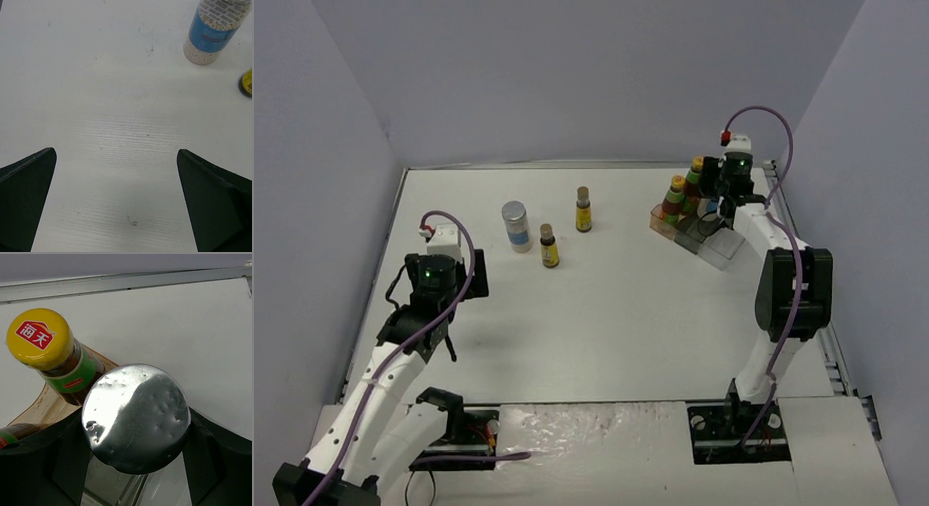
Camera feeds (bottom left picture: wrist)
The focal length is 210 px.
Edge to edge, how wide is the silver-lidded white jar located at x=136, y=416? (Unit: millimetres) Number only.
54
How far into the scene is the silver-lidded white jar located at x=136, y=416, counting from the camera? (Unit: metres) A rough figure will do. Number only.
0.10
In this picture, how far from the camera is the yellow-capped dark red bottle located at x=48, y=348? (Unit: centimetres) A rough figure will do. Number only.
10
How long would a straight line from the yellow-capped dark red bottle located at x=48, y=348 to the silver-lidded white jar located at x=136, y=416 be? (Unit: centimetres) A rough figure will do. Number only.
6
